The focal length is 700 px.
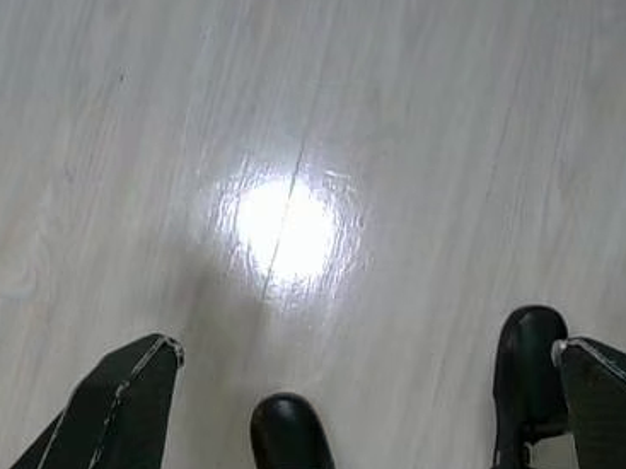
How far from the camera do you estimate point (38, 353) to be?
2.029 ft

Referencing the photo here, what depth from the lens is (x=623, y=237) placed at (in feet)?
2.159

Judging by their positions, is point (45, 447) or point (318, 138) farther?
point (318, 138)

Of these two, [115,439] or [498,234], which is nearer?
[115,439]

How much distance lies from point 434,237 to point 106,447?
1.923 feet

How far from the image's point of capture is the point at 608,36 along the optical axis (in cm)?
66.5

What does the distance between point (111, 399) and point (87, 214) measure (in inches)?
22.60

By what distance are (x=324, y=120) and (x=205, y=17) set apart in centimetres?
14.2

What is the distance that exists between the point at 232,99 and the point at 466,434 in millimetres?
377

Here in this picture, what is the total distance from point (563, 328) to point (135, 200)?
41.0 centimetres

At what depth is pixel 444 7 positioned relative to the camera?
65.6cm

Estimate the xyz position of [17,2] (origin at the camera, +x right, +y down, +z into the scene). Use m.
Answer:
(-0.263, -0.207, 0.636)

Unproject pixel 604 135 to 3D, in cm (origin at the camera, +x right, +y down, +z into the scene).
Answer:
(27.8, -9.4, 66.1)

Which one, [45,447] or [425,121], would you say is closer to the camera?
[45,447]

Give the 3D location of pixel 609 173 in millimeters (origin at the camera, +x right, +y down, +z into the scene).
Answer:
(284, -58, 660)

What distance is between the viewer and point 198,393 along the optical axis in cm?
62.6

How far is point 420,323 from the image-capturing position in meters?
0.643

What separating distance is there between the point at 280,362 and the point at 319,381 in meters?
0.040

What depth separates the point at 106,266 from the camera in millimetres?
626

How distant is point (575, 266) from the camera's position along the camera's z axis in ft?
2.145

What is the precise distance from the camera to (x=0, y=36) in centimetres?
63.2
